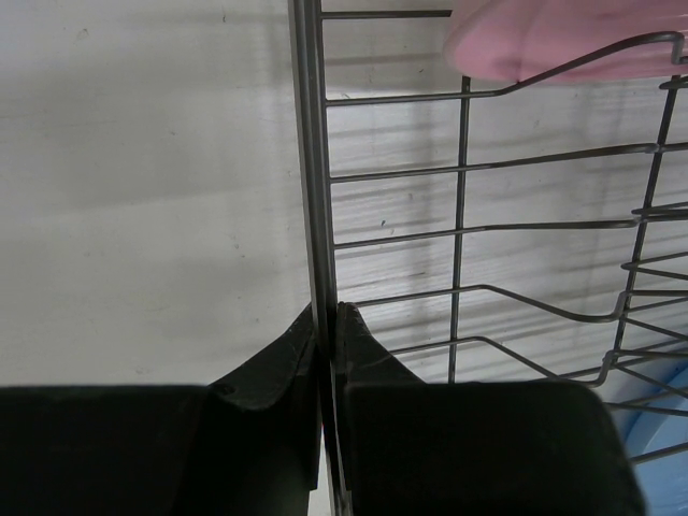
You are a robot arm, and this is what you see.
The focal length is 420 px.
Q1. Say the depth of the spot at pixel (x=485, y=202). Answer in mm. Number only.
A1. 222

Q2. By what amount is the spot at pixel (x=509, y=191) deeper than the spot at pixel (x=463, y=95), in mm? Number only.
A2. 30

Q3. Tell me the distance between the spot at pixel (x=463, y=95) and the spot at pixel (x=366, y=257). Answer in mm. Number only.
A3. 90

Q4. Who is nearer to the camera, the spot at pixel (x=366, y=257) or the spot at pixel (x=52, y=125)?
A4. spot at pixel (x=52, y=125)

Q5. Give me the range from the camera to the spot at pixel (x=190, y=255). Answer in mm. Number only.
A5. 195

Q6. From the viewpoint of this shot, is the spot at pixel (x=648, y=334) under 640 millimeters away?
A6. yes

